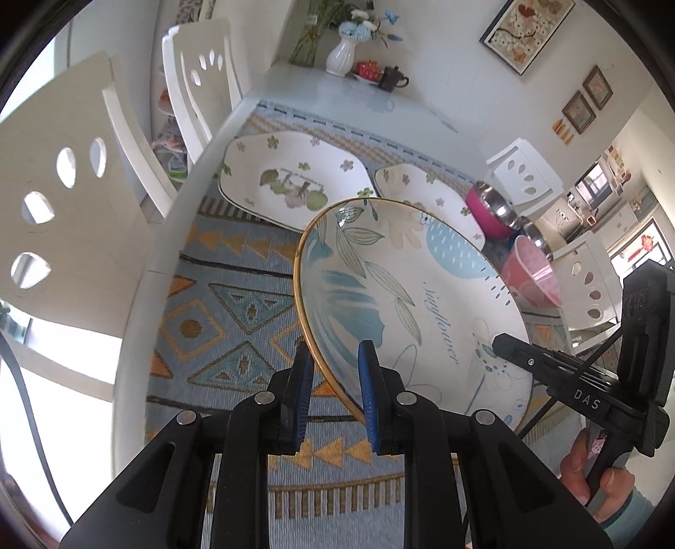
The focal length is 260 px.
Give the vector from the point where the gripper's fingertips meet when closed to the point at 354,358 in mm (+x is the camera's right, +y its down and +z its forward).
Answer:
(11, 6, 3)

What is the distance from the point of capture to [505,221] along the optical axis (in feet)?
1.347

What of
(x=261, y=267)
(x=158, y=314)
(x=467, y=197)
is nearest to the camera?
(x=158, y=314)

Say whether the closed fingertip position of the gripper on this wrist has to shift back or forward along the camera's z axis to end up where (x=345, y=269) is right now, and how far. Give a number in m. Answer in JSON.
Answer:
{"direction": "forward", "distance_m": 0.042}

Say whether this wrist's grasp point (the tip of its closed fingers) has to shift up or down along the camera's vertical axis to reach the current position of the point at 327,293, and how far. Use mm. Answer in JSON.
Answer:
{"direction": "up", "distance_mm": 28}

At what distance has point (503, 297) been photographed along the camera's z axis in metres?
0.200

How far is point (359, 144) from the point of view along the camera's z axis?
1.418 feet

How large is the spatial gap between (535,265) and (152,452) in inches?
21.60

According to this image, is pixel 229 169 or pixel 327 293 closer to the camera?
pixel 327 293

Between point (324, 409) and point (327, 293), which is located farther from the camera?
point (324, 409)

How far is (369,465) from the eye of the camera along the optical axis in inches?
7.04

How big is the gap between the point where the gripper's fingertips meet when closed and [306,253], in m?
0.055

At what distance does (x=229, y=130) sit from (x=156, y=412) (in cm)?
38.7

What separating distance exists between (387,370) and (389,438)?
0.112ft

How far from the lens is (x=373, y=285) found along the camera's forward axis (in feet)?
0.590

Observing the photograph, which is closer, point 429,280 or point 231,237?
point 429,280

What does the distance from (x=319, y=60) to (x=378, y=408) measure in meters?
1.031

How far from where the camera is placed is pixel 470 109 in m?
0.863

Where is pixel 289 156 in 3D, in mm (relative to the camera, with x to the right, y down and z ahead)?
(-62, -173, 323)

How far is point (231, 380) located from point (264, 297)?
79mm

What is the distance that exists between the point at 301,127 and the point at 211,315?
36.4 centimetres

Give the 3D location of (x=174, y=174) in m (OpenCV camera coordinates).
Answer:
(-0.704, -0.472, 0.906)

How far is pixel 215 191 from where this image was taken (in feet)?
0.868

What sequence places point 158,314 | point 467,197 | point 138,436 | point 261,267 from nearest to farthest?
1. point 138,436
2. point 158,314
3. point 261,267
4. point 467,197

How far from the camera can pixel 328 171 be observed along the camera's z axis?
0.332m

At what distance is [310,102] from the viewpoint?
48.1cm

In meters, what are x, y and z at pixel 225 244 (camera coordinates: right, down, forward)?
(-0.107, -0.037, 0.238)
